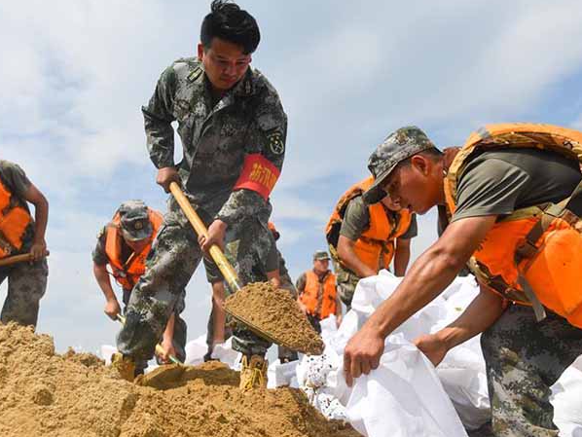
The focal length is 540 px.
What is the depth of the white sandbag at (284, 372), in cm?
419.5
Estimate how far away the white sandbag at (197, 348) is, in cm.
671.1
